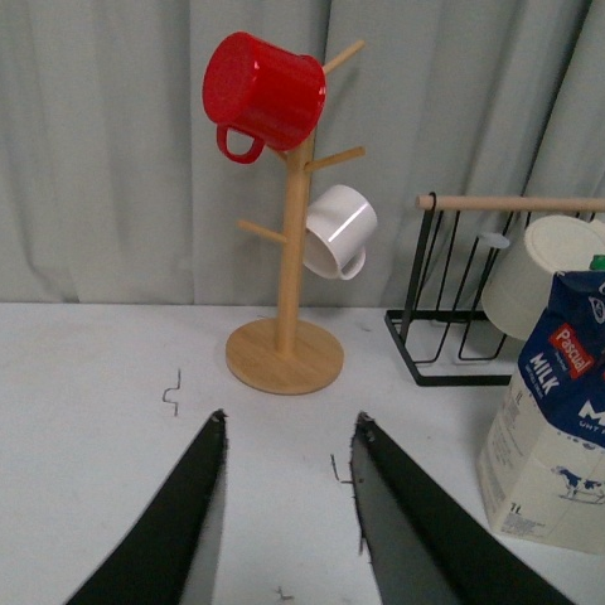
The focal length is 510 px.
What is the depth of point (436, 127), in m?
0.503
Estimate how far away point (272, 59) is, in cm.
34.8
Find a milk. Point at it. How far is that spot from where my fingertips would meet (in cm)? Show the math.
Where the fingertips would meet: pixel (278, 416), depth ≈ 10.2 cm
Milk: pixel (570, 421), depth ≈ 29.4 cm
Forward = object depth − fingertip depth = 29.4 − 10.2 = 19.2 cm
Right of the fingertips ≈ 19.0 cm
Down from the fingertips ≈ 4.4 cm
Straight-line distance = √(forward² + right² + down²) = √(19.2² + 19.0² + 4.4²) = 27.4 cm
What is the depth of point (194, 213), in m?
0.537
